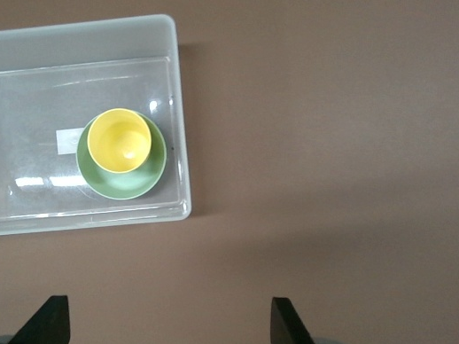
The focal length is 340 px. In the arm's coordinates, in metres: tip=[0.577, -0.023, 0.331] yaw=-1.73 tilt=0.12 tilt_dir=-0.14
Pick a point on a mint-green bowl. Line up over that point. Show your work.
Mint-green bowl: pixel (105, 182)
Going straight down, the gripper lands at: (185, 237)
Offset right in the picture ≈ -0.113 m
Offset up in the picture ≈ 0.081 m
Picture right, in the arm's axes = (cos(yaw), sin(yaw)) = (cos(-1.73), sin(-1.73)) = (-0.159, -0.987)
Picture up, in the arm's axes = (-sin(yaw), cos(yaw)) = (0.987, -0.159)
Move = offset right · picture right + offset up · picture up = -0.113 · (-0.159, -0.987) + 0.081 · (0.987, -0.159) = (0.098, 0.099) m
Target = tip + move = (0.577, -0.023) + (0.098, 0.099) = (0.675, 0.076) m
Distance to move = √(0.098² + 0.099²) = 0.139 m
Already lined up (within 0.02 m)? 0.139 ≥ 0.02, so no
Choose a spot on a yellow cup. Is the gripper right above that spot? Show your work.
Yellow cup: pixel (120, 140)
Going straight down, the gripper lands at: (185, 237)
Offset right in the picture ≈ -0.080 m
Offset up in the picture ≈ 0.132 m
Picture right, in the arm's axes = (cos(yaw), sin(yaw)) = (cos(-1.73), sin(-1.73)) = (-0.159, -0.987)
Picture up, in the arm's axes = (-sin(yaw), cos(yaw)) = (0.987, -0.159)
Move = offset right · picture right + offset up · picture up = -0.080 · (-0.159, -0.987) + 0.132 · (0.987, -0.159) = (0.143, 0.058) m
Target = tip + move = (0.577, -0.023) + (0.143, 0.058) = (0.720, 0.035) m
Distance to move = √(0.143² + 0.058²) = 0.154 m
Lined up (within 0.02 m)? 0.154 ≥ 0.02, so no
